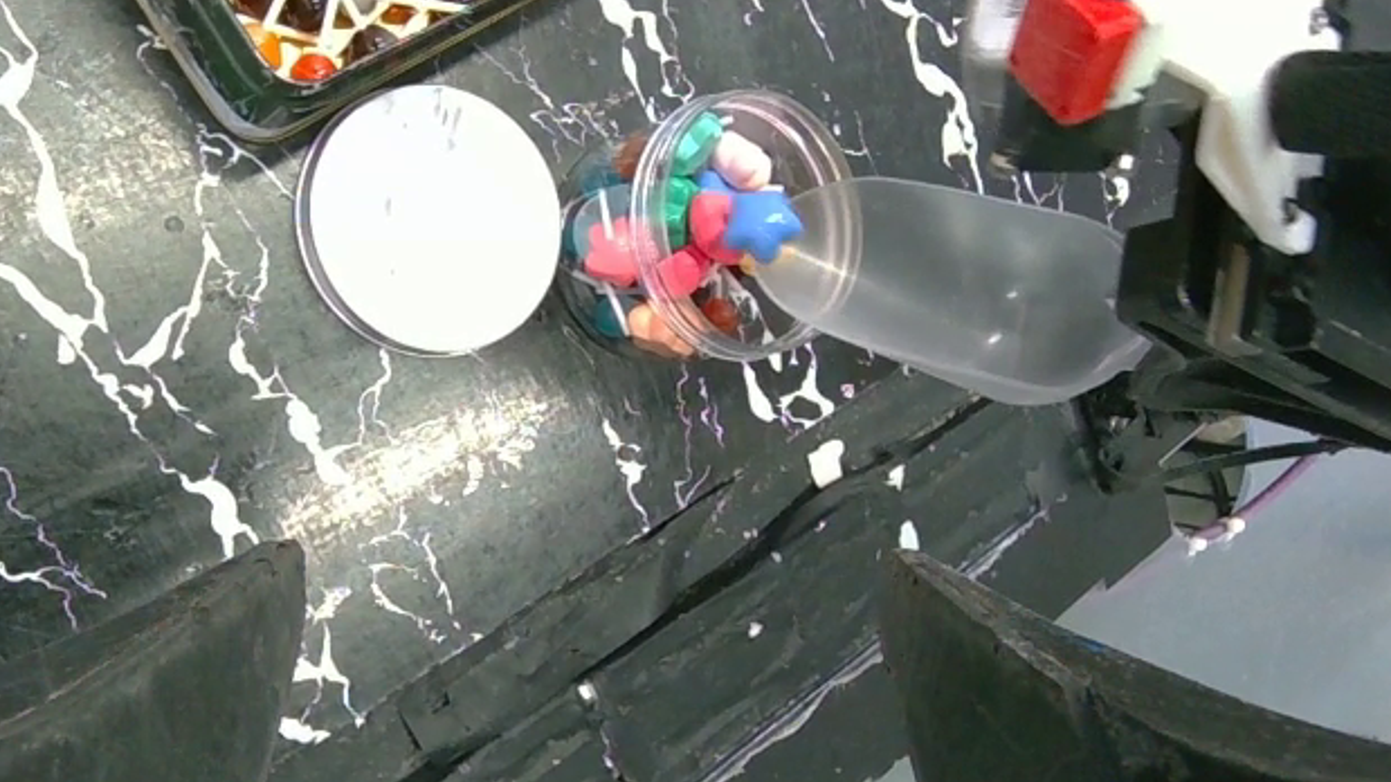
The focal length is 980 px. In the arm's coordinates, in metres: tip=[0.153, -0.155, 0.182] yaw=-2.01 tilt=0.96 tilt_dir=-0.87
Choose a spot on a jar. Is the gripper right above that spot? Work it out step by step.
Jar: pixel (657, 286)
Where the gripper would land: (304, 487)
Offset right in the picture ~ 0.097 m
Offset up in the picture ~ 0.062 m
Picture right, in the arm's axes = (cos(yaw), sin(yaw)) = (cos(-2.01), sin(-2.01)) = (-0.425, -0.905)
Picture up, in the arm's axes = (-sin(yaw), cos(yaw)) = (0.905, -0.425)
Move = offset right * picture right + offset up * picture up = 0.097 * (-0.425, -0.905) + 0.062 * (0.905, -0.425) = (0.015, -0.114) m
Target = tip + move = (0.153, -0.155) + (0.015, -0.114) = (0.168, -0.269) m
Distance to move = sqrt(0.015**2 + (-0.114)**2) = 0.115 m
Lined up (within 0.02 m)? 0.115 >= 0.02, so no
